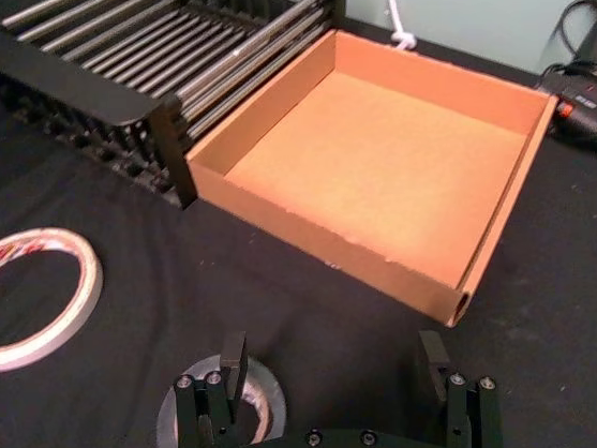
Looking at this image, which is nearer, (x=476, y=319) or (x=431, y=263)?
(x=476, y=319)

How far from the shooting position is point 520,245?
276mm

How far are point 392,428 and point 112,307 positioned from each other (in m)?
0.178

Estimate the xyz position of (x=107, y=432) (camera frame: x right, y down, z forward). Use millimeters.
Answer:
(-97, 107, 220)

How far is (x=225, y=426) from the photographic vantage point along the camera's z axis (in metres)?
0.145

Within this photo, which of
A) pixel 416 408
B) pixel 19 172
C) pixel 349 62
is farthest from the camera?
pixel 349 62

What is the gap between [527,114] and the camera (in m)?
0.329

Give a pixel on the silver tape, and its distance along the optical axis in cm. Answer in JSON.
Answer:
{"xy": [265, 398], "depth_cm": 21.3}

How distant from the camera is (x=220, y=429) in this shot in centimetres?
14.4

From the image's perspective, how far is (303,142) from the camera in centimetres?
34.8

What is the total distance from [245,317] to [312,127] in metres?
0.179

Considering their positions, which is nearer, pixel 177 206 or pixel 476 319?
pixel 476 319

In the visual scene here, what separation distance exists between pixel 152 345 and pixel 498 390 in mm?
194

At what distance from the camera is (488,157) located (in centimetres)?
32.7

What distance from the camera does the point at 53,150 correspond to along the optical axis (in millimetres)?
360

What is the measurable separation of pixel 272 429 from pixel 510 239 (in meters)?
0.194

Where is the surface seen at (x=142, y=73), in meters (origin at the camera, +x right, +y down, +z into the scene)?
(-0.152, -0.146, 0.413)

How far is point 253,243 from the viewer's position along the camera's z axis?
288 mm
